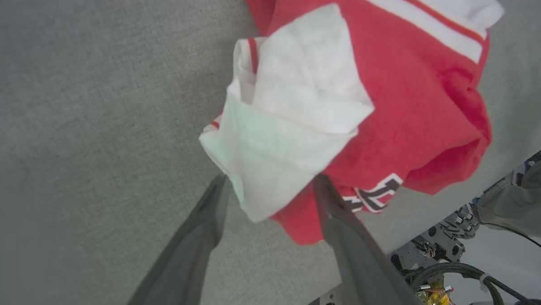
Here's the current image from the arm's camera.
[request] Checking: how far is the point at (199,152) from my camera right now, in inches?
[reply] 6.3 in
[request] depth of the point at (387,220)
In inches, please.
[reply] 8.9 in
[request] distance from camera to the point at (182,185), in inches?
[reply] 6.4 in
[request] Compute the depth of the point at (80,50) in camera coordinates. In inches, please.
[reply] 5.4 in
[request] what is distance of the point at (170,139) to the camera
In inches, please.
[reply] 6.1 in
[request] What is the distance between the camera and the point at (504,108), in inches?
[reply] 9.8 in
[request] the depth at the point at (236,232), in inches?
[reply] 7.1 in
